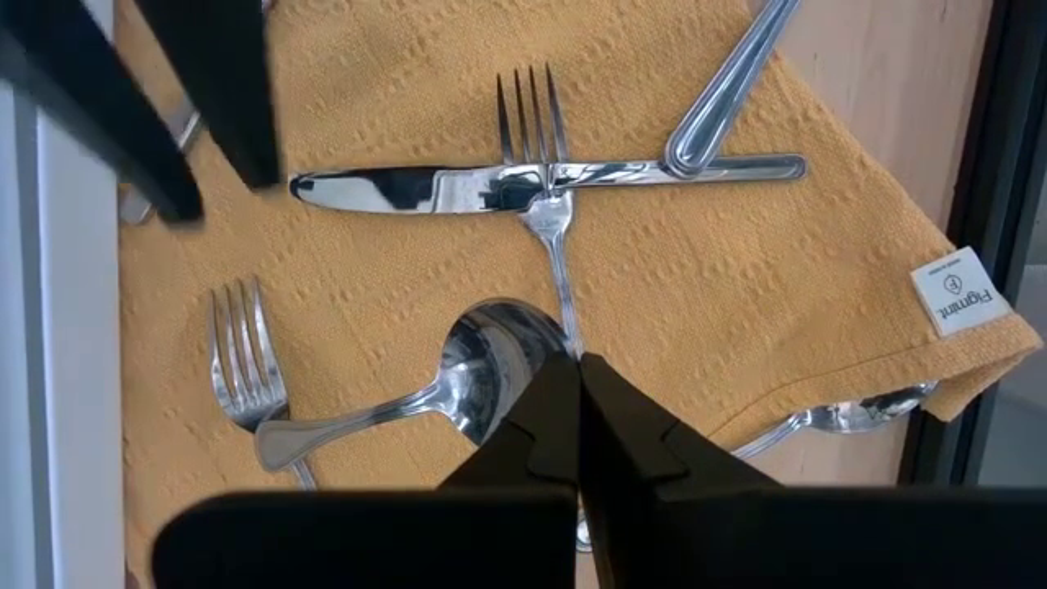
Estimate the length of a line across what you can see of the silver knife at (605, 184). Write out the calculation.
Physical span ≈ 21.9 cm
Opposite edges: (293, 195), (800, 178)
Span in pixels = √((800 - 293)² + (195 - 178)²) = 507 px
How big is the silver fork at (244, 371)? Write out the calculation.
Physical span ≈ 6.1 cm
Opposite edges: (223, 289), (258, 424)
Span in pixels = √((258 - 223)² + (424 - 289)²) = 139 px
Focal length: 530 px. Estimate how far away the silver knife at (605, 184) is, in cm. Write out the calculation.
Distance = focal length × physical span / span in pixels = 530 × 21.9 / 507 = 22.9 cm
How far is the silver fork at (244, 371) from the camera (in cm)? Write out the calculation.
Distance = focal length × physical span / span in pixels = 530 × 6.1 / 139 = 23.3 cm
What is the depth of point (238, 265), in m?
0.231
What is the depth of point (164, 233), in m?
0.228
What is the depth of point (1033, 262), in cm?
22.2
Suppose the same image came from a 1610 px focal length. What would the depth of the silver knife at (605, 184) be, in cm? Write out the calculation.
Distance = focal length × physical span / span in pixels = 1610 × 21.9 / 507 = 69.5 cm
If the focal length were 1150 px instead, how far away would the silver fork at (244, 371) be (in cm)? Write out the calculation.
Distance = focal length × physical span / span in pixels = 1150 × 6.1 / 139 = 50.5 cm
